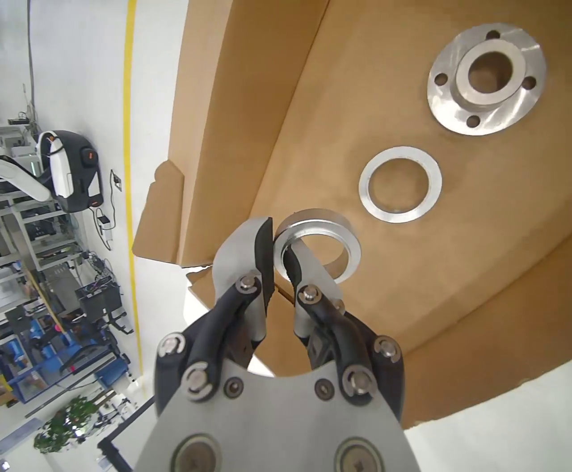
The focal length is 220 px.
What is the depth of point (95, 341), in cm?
286.4
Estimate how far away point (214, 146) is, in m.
0.158
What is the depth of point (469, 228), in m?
0.131
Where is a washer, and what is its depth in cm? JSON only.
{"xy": [410, 153], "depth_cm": 12.8}
